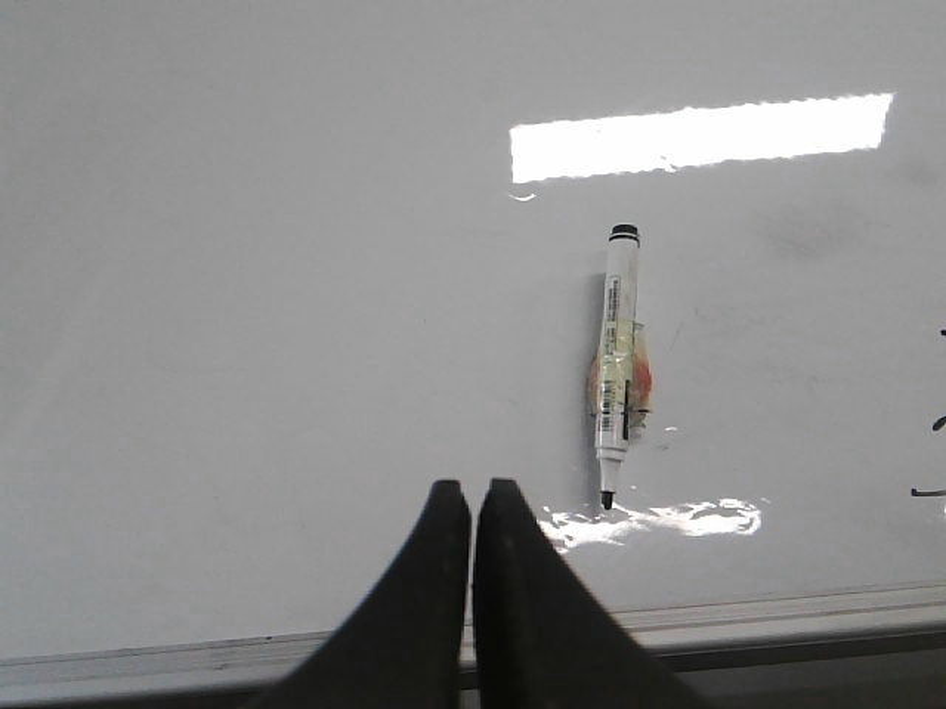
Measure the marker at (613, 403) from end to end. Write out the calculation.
Real span ≈ 13.5 cm
Endpoints: (609, 509), (621, 225)
Span in the image = √((621 - 609)² + (509 - 225)²) = 284 px
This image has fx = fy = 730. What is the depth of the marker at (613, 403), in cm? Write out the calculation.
Depth = focal length × real span / span in the image = 730 × 13.5 / 284 = 34.7 cm
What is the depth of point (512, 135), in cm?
40.9
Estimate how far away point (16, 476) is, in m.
0.34
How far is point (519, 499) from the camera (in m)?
0.10
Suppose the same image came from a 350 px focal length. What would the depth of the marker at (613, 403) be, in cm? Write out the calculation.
Depth = focal length × real span / span in the image = 350 × 13.5 / 284 = 16.6 cm
